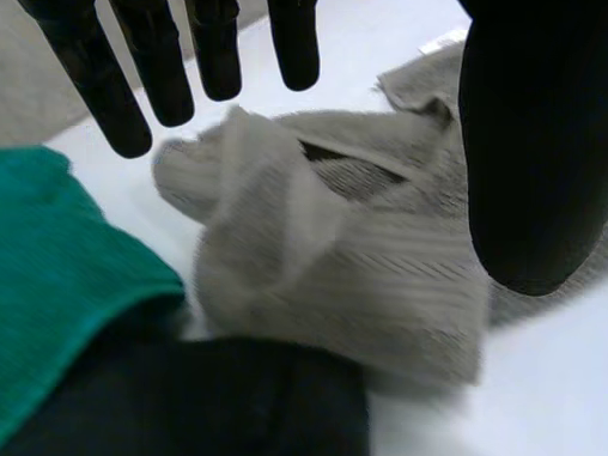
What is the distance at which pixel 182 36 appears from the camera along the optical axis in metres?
0.661

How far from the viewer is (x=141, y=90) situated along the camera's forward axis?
2.113ft

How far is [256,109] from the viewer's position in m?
0.542

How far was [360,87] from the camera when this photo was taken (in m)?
0.517

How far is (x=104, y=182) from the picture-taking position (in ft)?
1.657

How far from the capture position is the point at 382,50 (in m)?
0.563
